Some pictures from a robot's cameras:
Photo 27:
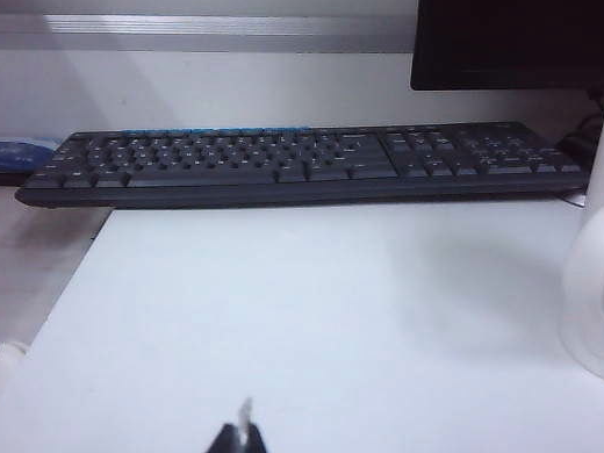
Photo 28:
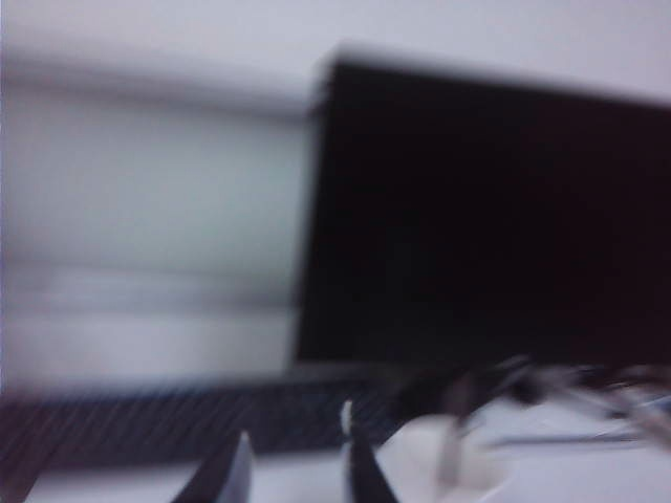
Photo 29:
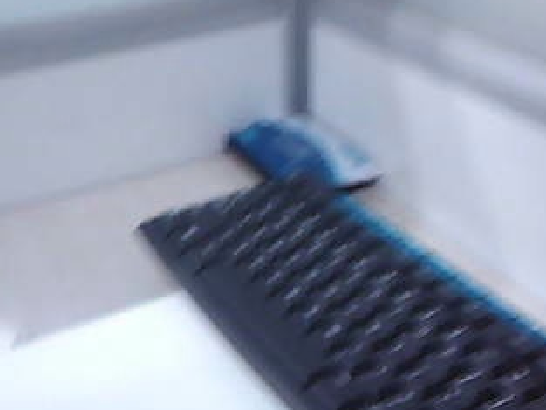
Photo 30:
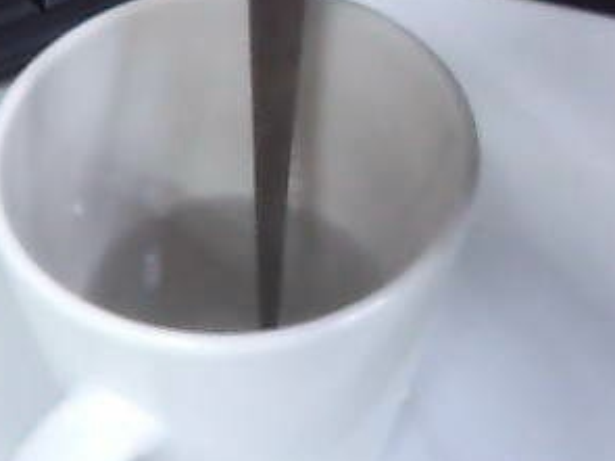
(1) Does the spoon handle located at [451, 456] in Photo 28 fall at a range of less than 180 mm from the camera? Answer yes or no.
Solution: no
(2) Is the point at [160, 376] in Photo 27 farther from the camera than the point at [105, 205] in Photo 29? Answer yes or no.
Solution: no
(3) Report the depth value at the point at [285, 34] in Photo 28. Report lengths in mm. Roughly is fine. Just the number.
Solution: 611
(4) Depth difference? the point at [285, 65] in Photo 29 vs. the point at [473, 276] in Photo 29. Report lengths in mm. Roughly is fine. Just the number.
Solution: 153
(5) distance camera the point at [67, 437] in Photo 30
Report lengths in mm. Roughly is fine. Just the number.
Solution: 150
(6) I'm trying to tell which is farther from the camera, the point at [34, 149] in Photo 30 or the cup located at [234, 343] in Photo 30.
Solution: point at [34, 149] in Photo 30
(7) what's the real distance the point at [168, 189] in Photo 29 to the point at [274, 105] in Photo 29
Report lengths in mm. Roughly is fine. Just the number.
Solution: 140
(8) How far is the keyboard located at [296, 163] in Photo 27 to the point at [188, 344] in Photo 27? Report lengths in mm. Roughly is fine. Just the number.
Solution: 201
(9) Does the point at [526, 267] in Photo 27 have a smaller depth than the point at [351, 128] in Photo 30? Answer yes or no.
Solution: no
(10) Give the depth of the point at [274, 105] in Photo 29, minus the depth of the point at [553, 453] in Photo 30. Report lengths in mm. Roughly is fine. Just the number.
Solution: 512
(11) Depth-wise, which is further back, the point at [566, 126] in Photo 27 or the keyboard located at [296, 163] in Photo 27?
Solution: point at [566, 126] in Photo 27
